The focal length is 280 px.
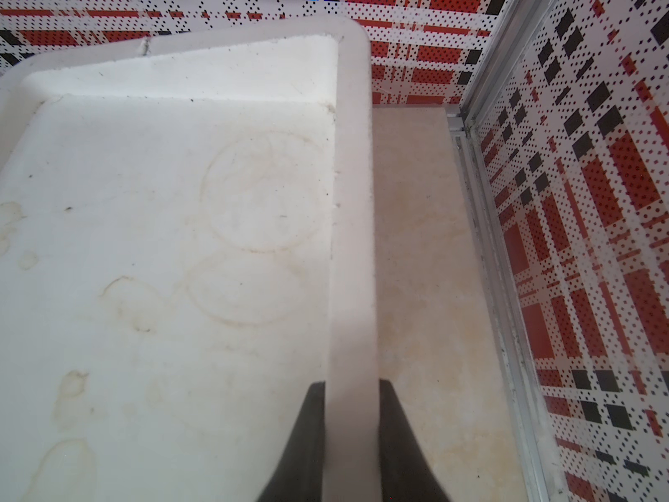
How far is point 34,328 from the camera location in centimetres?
12.2

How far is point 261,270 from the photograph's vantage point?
12.5 cm

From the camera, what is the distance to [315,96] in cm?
15.1

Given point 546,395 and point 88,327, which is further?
point 546,395

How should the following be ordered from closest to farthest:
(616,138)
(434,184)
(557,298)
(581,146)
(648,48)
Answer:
(648,48) < (616,138) < (581,146) < (557,298) < (434,184)

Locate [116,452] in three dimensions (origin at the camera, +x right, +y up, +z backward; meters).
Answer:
(-0.078, -0.067, -0.104)

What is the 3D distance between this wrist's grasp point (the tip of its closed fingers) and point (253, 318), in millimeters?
50

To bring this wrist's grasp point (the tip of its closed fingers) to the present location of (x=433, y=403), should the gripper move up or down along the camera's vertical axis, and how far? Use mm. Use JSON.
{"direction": "down", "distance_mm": 124}

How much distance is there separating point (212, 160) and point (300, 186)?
4.9 centimetres

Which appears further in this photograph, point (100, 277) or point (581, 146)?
point (581, 146)

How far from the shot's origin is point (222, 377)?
0.112 meters

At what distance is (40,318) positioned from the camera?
0.405 feet

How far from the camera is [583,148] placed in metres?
0.311

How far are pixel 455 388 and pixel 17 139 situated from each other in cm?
43.4

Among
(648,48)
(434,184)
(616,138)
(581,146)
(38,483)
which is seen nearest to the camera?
(38,483)

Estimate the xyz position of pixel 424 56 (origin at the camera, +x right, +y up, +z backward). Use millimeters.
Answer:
(146, 293, -447)

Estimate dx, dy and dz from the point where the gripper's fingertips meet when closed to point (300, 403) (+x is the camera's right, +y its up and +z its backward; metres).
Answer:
(-0.017, -0.004, -0.012)

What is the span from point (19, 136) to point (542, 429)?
1.901 ft

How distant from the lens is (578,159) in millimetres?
320

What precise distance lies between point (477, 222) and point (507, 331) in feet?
0.520

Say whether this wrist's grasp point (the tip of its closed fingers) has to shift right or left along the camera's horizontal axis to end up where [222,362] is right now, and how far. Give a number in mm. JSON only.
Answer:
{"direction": "left", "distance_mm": 48}

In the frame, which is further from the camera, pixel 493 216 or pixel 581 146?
pixel 493 216

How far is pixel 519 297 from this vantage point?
1.407 ft

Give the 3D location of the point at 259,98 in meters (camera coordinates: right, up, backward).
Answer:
(-0.041, 0.079, -0.157)

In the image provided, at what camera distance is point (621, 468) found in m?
0.281

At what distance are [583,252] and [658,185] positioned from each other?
96 mm

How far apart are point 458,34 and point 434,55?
0.138ft
